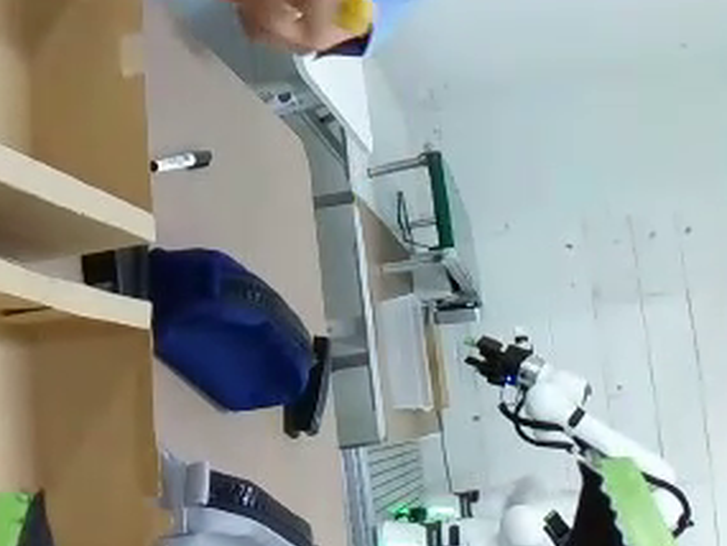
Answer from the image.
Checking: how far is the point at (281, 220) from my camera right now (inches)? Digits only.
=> 43.5
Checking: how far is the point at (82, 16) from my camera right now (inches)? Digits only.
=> 21.8
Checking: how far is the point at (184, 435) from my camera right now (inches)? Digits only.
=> 29.3
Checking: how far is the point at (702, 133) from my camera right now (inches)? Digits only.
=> 139.8
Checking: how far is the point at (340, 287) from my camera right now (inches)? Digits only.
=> 84.5
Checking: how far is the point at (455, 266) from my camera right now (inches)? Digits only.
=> 108.5
